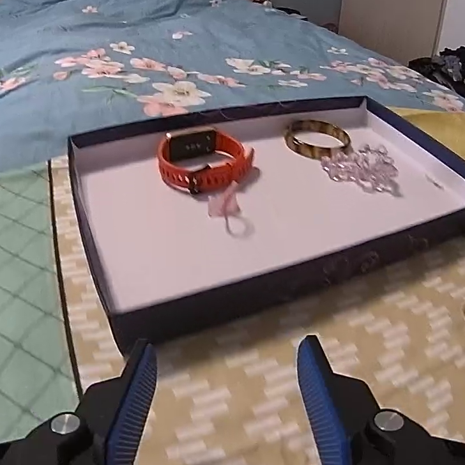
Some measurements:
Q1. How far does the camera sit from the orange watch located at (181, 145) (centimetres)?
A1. Roughly 30 cm from the viewpoint.

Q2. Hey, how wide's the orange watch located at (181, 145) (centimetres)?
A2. Just about 7 cm.

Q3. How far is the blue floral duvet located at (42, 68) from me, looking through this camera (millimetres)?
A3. The camera is 642 mm from the blue floral duvet located at (42, 68).

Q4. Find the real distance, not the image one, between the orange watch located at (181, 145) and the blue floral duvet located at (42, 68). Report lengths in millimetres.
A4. Best guess: 537 mm.

